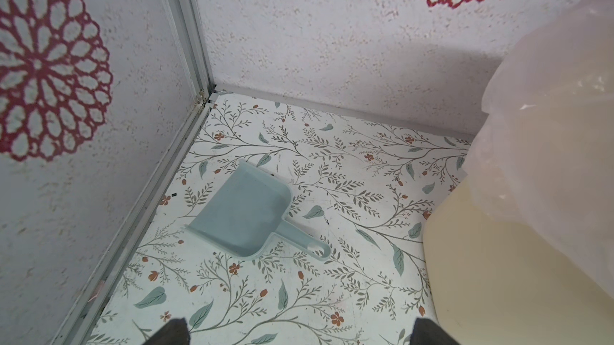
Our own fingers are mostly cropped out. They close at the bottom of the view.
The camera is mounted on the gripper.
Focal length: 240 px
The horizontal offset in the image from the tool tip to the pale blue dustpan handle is 0.5 in left.
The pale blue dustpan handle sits 13.1 in from the camera.
